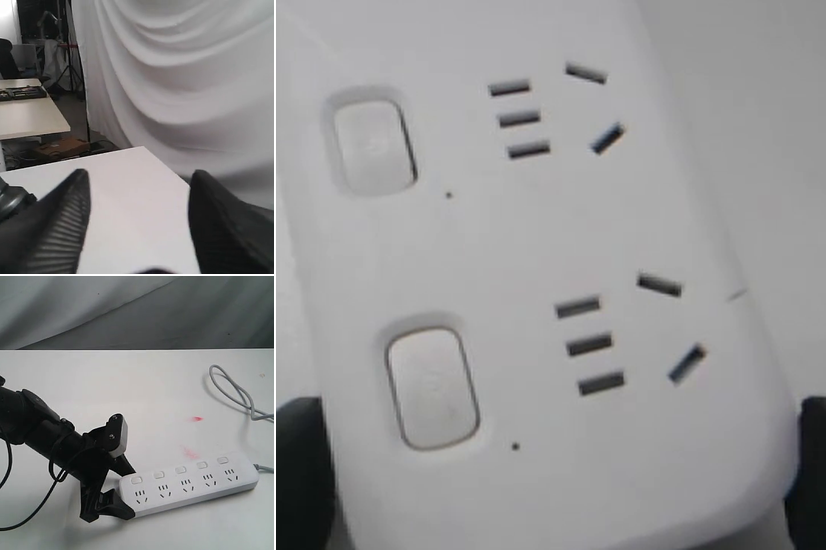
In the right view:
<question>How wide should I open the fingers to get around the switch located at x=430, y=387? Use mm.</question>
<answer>10 mm</answer>
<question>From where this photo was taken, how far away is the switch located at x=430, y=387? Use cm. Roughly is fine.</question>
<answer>It's roughly 10 cm from the lens.</answer>
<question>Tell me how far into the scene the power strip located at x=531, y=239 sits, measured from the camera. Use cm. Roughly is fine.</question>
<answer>Maybe 11 cm.</answer>
